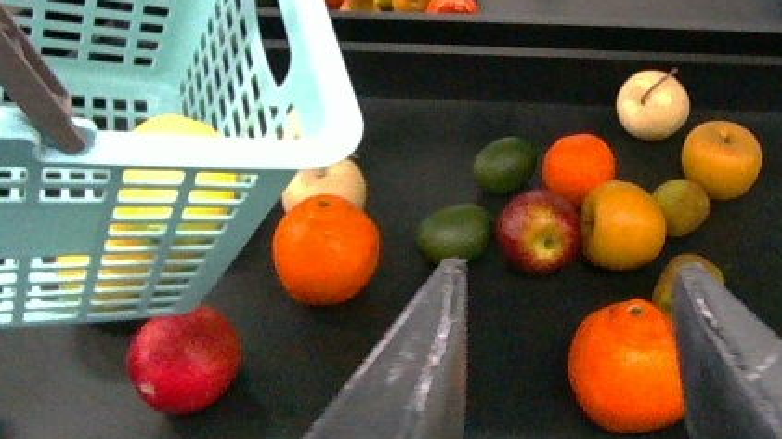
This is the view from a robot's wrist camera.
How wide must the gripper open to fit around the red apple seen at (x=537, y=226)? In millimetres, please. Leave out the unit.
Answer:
78
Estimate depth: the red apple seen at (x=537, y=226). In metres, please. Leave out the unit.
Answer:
0.678
